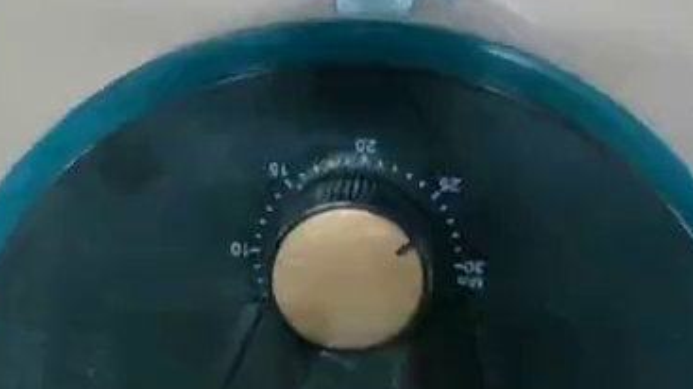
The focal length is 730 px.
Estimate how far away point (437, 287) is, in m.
0.167
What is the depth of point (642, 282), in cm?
16.8
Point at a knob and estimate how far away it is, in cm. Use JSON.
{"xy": [350, 280], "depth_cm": 14.7}
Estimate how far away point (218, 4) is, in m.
0.419
